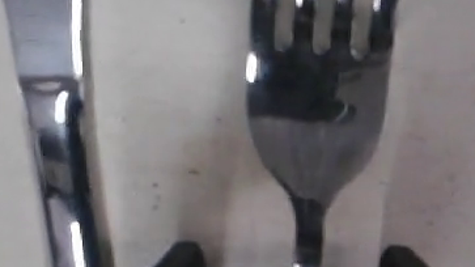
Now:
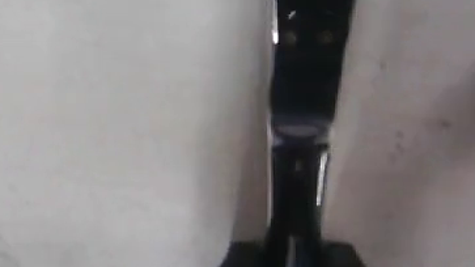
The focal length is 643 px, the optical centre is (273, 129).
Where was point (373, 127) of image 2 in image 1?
[127, 181]
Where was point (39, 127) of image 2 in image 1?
out of view
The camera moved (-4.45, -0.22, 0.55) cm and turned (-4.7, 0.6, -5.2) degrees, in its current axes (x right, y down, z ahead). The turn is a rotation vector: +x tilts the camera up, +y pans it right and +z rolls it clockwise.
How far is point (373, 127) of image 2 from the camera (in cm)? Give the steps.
Match in image 1: (127, 181)
Lens distortion: small
Corrected for the turn = (127, 181) rotated by (4.7, -0.6, 5.2) degrees = (119, 115)
Shift in x = 119 - 373 = -254 px
Pixels from centre = 119 - 273 = -154 px
Depth = (focal length · move right - pixels from centre · move ahead) / shift = (643 · (-4.45) - (-154) · 0.55) / (-254) = (-2861.35 - (-84.7)) / (-254) = -2776.65 / (-254) = 10.9 cm
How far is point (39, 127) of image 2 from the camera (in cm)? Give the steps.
Match in image 1: out of view, so can't triangulate
Depth by eye ≈ 11.2 cm
